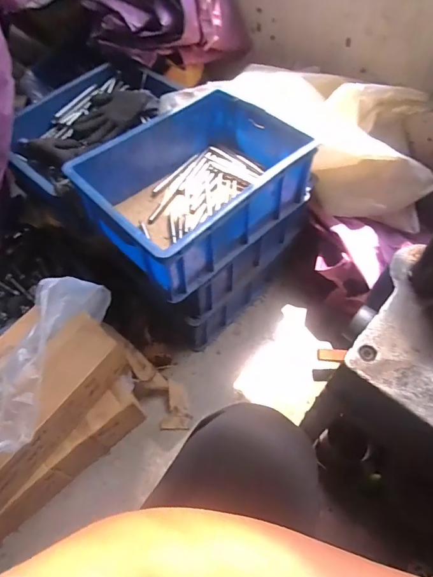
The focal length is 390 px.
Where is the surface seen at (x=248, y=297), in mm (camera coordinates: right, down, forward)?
(82, 22, 983)

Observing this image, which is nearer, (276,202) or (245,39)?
(276,202)

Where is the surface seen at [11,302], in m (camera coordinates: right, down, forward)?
(-0.497, 0.035, 0.937)

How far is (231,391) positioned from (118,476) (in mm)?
298

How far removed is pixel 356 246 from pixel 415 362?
437 mm

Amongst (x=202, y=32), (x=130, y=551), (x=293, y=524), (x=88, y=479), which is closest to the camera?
(x=130, y=551)

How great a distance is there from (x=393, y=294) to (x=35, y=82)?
1156 mm

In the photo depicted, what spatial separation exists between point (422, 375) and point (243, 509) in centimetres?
26.3

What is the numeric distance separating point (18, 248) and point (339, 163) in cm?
82.0

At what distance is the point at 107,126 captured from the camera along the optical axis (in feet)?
2.891

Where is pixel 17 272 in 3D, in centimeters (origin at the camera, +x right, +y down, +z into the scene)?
(-48.7, -4.0, 94.8)

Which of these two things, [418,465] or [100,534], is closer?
[100,534]

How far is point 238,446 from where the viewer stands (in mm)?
377

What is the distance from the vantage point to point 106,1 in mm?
907

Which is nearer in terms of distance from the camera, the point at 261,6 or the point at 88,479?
the point at 88,479

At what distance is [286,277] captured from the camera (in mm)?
1006

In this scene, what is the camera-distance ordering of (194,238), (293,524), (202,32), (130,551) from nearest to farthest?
(130,551) → (293,524) → (194,238) → (202,32)

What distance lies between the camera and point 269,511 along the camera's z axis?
34.9 centimetres

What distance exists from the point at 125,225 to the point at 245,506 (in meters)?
0.444

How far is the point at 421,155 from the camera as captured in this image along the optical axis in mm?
1021

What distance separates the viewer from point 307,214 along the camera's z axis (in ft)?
3.077

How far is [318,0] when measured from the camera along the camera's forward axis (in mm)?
948

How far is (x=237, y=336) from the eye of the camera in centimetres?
97.5
